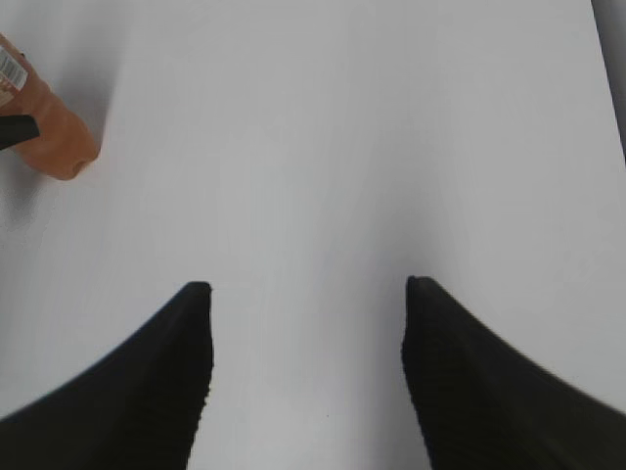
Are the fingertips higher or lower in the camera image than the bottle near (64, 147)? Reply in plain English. The fingertips are lower in the camera image.
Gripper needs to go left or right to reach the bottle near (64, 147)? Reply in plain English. In this image, the bottle near (64, 147) sits on the gripper's left.
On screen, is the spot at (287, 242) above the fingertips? Yes.
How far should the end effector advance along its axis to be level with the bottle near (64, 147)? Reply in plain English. Along where the gripper points, the separation between its tips and the bottle near (64, 147) is 0.309 meters.
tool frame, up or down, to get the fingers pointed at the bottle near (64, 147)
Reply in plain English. To aim directly at the bottle near (64, 147), the end effector must shift, in its own frame, down.
